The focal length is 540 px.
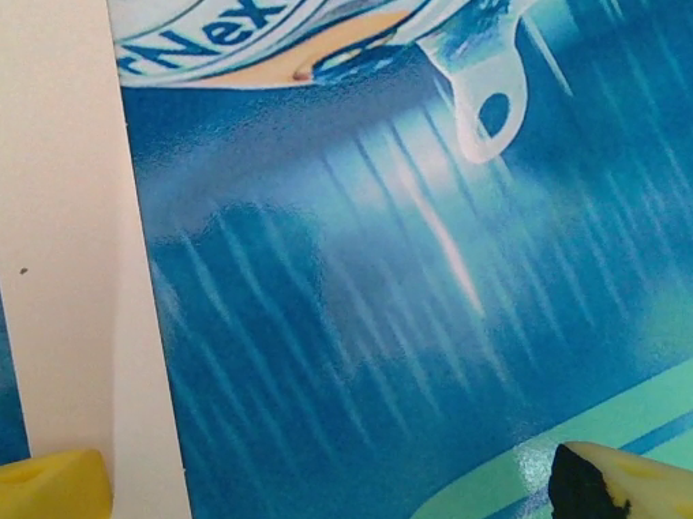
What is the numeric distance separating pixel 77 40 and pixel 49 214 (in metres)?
0.031

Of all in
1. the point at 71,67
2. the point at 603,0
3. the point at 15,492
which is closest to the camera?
the point at 15,492

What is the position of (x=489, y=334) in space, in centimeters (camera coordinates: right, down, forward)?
(2.8, 1.5, 10.8)

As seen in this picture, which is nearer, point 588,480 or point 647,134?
point 588,480

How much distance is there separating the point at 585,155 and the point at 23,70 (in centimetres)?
10.8

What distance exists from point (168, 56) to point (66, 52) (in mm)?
18

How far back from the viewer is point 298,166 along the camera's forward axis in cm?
10.0

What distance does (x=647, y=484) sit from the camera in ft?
0.243

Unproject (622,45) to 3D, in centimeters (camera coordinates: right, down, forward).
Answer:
(5.7, -4.4, 11.4)

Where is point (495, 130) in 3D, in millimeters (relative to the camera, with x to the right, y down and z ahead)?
(29, -26, 108)

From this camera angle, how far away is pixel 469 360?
0.350 ft

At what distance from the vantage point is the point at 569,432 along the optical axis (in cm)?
11.1

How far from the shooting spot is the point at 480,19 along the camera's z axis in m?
0.108

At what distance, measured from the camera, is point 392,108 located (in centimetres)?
10.4

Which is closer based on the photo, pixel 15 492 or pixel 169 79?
pixel 15 492

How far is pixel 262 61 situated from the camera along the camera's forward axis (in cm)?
9.9

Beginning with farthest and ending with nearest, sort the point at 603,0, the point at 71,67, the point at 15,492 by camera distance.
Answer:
the point at 603,0
the point at 71,67
the point at 15,492

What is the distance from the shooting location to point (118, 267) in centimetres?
9.3

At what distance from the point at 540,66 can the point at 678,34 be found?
1.28 inches

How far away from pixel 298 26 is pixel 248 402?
7.1 centimetres

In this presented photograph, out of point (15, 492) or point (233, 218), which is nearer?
point (15, 492)

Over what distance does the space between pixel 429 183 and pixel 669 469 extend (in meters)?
0.061

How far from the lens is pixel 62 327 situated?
0.300ft
